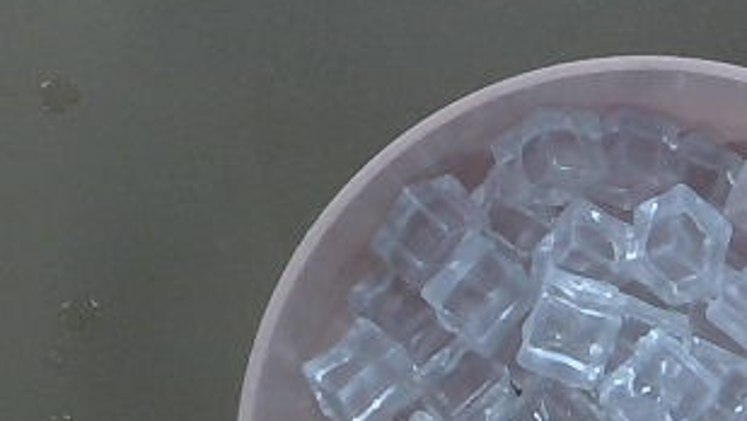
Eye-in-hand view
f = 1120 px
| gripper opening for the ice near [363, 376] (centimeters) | 2.7 |
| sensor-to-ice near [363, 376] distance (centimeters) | 30.3 |
